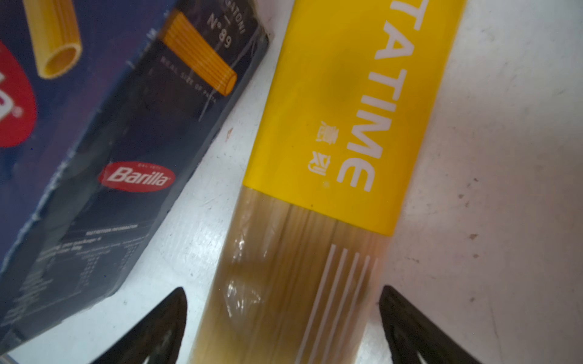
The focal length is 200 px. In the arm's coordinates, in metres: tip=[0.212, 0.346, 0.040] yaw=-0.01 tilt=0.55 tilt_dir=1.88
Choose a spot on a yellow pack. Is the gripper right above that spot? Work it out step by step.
Yellow pack: at (361, 66)
Going straight down, the gripper lands at: (278, 294)
Offset right in the image ≈ 0.039 m
Offset up in the image ≈ 0.098 m
Image right, in the arm's axes = (cos(yaw), sin(yaw)) = (cos(-0.01), sin(-0.01)) = (1.000, -0.010)
Image up, in the arm's axes = (-sin(yaw), cos(yaw)) = (0.010, 1.000)
Move = offset right × image right + offset up × image up = 0.039 × (1.000, -0.010) + 0.098 × (0.010, 1.000) = (0.040, 0.098) m
New position = tip + move = (0.212, 0.346) + (0.040, 0.098) = (0.252, 0.444) m
Length of the move = √(0.040² + 0.098²) = 0.106 m
Lined up (within 0.02 m)? 0.106 ≥ 0.02, so no
